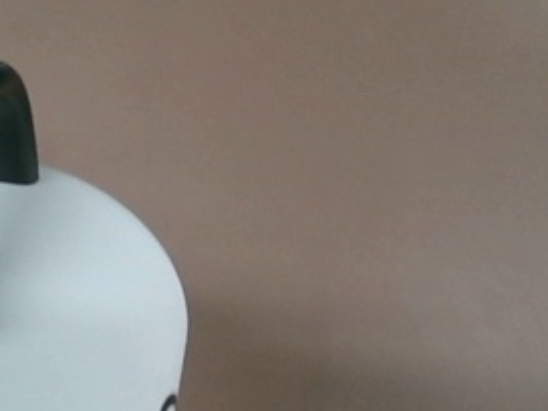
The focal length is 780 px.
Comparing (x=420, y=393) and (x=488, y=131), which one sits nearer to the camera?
(x=420, y=393)

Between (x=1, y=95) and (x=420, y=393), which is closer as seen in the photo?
(x=1, y=95)

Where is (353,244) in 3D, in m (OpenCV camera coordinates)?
(0.048, 0.025, 0.495)

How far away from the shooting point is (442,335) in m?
0.50

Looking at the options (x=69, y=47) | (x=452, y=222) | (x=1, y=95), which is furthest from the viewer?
(x=452, y=222)

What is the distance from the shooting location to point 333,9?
0.51m

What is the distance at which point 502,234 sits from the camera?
1.687 feet

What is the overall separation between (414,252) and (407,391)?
8.6 centimetres

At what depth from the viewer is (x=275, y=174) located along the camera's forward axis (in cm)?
49.1

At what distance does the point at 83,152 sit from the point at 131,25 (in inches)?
3.42

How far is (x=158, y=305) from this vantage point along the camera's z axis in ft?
0.59

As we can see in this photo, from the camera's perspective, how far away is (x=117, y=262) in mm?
174

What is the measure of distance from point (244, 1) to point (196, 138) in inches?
3.76

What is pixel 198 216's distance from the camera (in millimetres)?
478

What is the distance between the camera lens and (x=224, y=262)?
0.48 metres

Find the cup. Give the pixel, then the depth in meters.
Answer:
(13, 331), 0.142 meters

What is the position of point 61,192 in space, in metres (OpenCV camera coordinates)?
(-0.050, -0.003, 0.178)

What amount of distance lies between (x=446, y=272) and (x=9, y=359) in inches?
15.71
